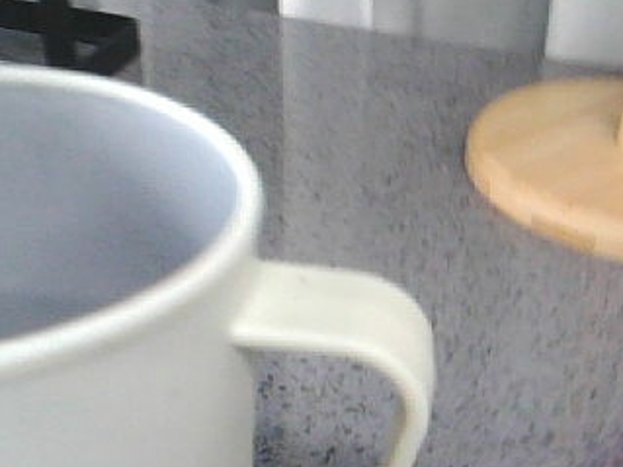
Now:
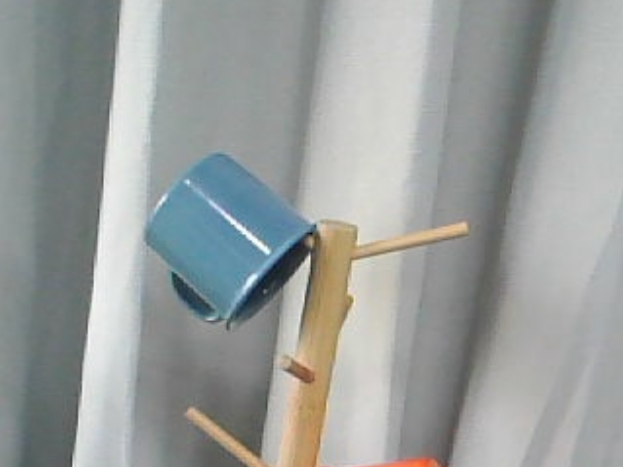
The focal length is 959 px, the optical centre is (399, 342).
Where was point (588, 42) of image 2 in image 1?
out of view
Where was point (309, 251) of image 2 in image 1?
out of view
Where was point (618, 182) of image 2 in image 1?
out of view
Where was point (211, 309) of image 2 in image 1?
out of view
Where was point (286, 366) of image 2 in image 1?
out of view
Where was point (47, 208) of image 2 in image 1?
out of view
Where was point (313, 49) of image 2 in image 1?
out of view
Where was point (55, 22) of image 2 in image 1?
out of view
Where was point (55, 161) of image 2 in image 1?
out of view
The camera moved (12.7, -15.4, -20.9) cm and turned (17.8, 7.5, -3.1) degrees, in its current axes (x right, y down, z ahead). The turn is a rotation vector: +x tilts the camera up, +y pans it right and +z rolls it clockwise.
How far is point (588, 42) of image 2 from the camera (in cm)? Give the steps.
Match in image 1: out of view, so can't triangulate
Estimated depth ≈ 56.1 cm
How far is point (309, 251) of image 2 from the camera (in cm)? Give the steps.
Match in image 1: out of view, so can't triangulate
Estimated depth ≈ 54.0 cm
